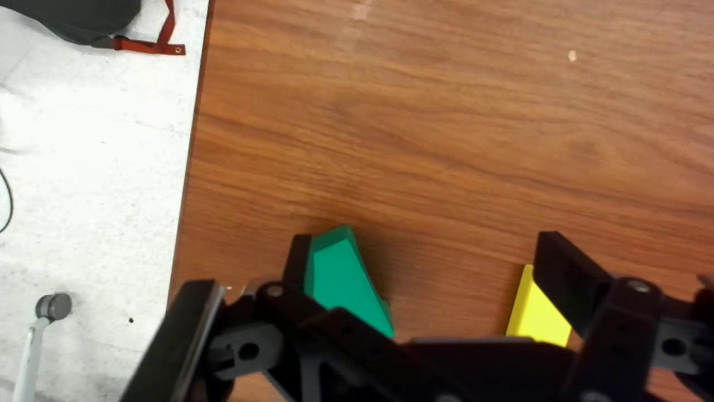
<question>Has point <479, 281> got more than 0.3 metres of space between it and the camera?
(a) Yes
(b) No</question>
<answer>b</answer>
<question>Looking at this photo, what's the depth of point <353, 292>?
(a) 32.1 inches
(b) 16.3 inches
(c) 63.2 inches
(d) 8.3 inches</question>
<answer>d</answer>
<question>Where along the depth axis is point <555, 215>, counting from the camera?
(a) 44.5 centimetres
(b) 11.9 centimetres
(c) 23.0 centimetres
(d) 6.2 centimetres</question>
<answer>c</answer>
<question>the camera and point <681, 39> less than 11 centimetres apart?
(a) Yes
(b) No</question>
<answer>b</answer>
